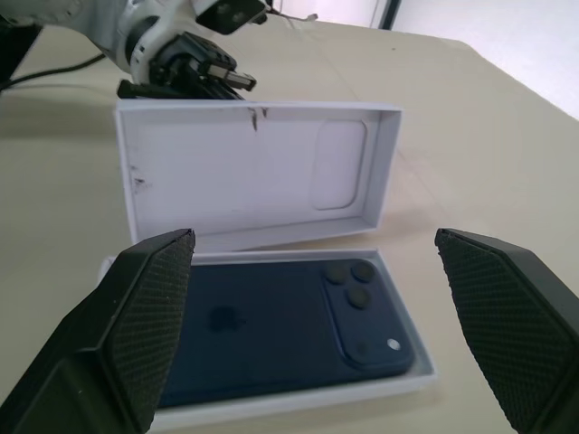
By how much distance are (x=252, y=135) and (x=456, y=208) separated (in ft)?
0.644

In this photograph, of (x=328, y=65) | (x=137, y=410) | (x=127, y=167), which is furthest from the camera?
(x=328, y=65)

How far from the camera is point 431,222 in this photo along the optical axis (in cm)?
28.8

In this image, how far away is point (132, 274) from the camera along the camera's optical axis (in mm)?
69

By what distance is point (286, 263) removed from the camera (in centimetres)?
23.0

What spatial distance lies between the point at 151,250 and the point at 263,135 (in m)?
0.165

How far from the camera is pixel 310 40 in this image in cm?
58.9

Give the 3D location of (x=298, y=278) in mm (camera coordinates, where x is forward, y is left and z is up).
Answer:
(222, -8, -38)

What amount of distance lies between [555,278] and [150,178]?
205 millimetres

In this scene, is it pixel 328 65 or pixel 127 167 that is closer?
pixel 127 167

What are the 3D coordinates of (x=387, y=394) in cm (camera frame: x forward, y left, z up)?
(18.1, -5.3, -9.1)

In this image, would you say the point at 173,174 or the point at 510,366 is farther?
the point at 173,174

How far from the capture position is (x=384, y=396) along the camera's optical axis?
0.180 meters

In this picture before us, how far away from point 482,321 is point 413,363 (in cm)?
13.3

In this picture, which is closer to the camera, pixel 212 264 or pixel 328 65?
pixel 212 264

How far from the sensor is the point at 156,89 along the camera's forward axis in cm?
23.9

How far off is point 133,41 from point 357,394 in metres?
0.283

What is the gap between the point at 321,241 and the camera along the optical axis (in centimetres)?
26.2

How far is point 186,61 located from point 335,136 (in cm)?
11.7

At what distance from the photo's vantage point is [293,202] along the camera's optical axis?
26.1cm

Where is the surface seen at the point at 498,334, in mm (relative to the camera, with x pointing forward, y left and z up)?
(72, -44, -24)

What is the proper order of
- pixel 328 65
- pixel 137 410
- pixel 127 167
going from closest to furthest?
pixel 137 410, pixel 127 167, pixel 328 65

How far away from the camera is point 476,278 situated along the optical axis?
0.080 m
